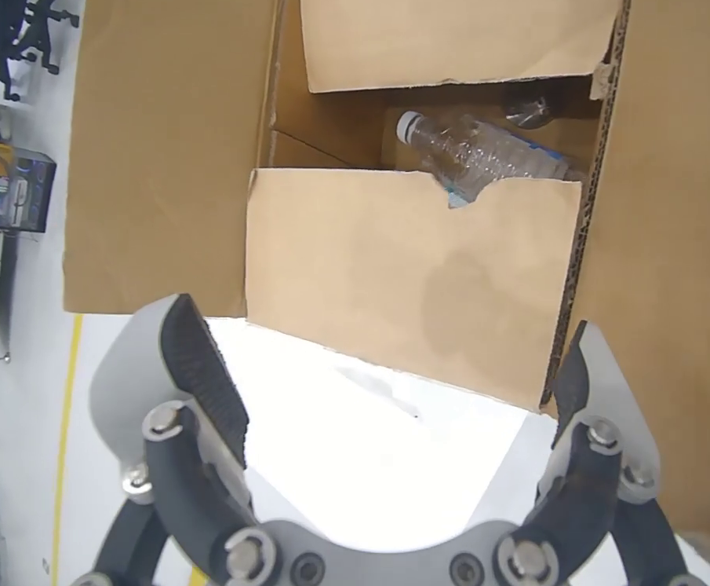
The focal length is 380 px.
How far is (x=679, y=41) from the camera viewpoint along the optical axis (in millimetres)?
142

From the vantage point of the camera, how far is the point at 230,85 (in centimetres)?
28.1

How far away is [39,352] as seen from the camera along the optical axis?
8.661 ft

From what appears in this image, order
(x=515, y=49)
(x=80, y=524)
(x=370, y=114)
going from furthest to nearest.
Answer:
(x=80, y=524) > (x=370, y=114) > (x=515, y=49)

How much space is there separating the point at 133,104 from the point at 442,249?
0.225 meters

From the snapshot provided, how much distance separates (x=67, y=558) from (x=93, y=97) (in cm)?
355.9

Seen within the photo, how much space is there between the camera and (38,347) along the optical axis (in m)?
2.650

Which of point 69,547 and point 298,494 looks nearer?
point 298,494

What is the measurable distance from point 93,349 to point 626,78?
2627 millimetres

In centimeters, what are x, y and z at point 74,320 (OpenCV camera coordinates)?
(-166.7, 16.1, 232.2)

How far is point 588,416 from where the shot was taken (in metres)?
0.082

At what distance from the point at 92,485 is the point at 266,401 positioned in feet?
8.081

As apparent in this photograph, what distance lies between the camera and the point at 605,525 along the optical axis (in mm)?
61

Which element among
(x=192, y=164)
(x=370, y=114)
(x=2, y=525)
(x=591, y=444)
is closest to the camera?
(x=591, y=444)

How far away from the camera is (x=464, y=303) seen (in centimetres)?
20.8

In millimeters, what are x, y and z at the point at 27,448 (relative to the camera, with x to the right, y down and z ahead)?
(-2495, 1177, 2876)

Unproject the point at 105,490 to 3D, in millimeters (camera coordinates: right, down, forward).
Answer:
(-1445, 1137, 2182)

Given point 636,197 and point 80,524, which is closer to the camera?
point 636,197

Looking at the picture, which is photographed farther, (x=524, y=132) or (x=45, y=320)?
(x=45, y=320)

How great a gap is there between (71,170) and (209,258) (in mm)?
101

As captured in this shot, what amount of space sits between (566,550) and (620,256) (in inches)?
5.80

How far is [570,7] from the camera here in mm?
191

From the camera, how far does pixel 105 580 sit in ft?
0.214
